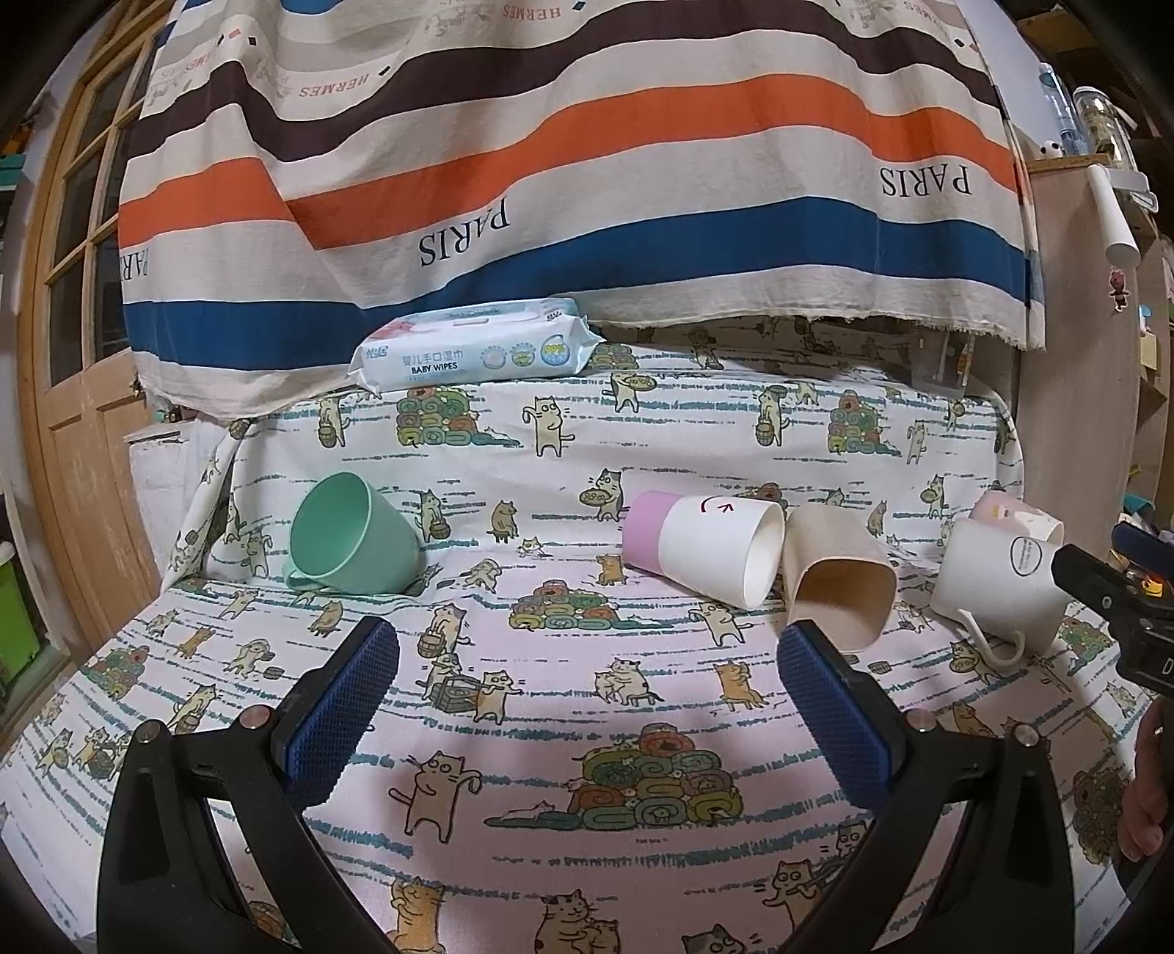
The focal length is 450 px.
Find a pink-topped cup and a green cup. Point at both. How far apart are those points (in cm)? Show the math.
Pink-topped cup: pixel (719, 548), depth ≈ 28.8 cm
Green cup: pixel (352, 525), depth ≈ 35.4 cm
Gap in the image plane ≈ 29.0 cm
Depth gap = 35.4 − 28.8 = 6.6 cm
Distance = √(gap in the image plane² + depth gap²) = √(29.0² + 6.6²) = 29.7 cm
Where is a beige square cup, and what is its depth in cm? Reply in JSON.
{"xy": [837, 574], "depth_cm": 30.1}
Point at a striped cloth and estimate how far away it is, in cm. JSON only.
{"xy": [336, 166], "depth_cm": 30.0}
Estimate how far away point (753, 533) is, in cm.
27.5
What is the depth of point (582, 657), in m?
0.27
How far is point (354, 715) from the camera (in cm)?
7.9
